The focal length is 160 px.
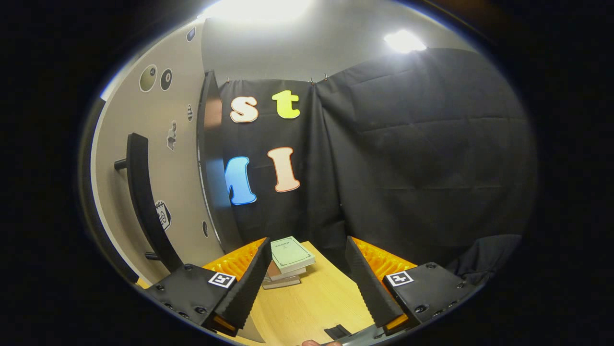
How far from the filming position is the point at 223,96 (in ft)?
2.61

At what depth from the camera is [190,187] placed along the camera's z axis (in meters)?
0.26

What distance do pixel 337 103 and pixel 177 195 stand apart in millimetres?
1044

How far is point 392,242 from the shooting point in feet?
2.24

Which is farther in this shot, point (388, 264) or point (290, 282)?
point (290, 282)

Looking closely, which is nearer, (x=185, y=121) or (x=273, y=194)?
(x=185, y=121)

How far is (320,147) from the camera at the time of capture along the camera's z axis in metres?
1.02

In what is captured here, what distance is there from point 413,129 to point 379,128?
0.20m

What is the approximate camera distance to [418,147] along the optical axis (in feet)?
1.92

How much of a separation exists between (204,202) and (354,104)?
3.151ft

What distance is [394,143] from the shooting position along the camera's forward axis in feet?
2.22

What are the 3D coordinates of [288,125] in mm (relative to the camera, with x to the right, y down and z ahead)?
(-142, -400, 997)

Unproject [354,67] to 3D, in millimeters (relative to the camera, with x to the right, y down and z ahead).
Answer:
(324, -879, 787)

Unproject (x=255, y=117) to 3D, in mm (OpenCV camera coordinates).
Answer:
(-351, -450, 905)

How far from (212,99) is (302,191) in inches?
31.43

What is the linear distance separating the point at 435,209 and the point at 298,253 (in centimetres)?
68.7

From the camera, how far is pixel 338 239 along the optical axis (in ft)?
3.14

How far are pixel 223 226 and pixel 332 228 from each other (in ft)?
2.51

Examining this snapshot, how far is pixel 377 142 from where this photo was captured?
0.75 m

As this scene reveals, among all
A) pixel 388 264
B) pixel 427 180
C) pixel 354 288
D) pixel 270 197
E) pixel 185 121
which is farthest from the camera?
pixel 270 197

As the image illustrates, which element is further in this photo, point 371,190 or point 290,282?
point 371,190

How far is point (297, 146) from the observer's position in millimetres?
1009

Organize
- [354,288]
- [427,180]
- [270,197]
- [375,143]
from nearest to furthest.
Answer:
[354,288], [427,180], [375,143], [270,197]
